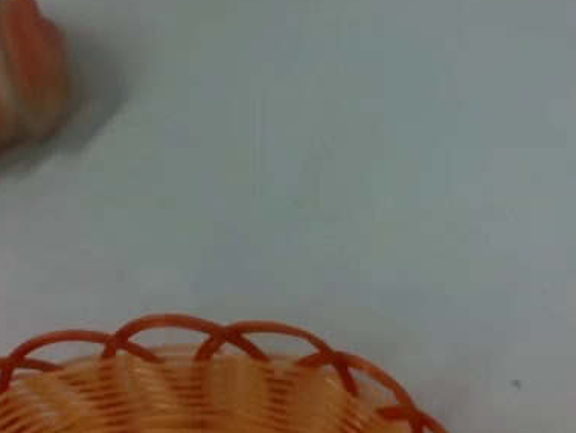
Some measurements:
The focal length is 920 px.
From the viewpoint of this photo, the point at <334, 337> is 30.2 cm away.
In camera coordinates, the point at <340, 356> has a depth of 28.8 cm.
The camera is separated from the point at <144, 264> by 32.0 cm.
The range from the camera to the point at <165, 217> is 32.5 cm.
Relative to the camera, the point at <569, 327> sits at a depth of 29.4 cm.
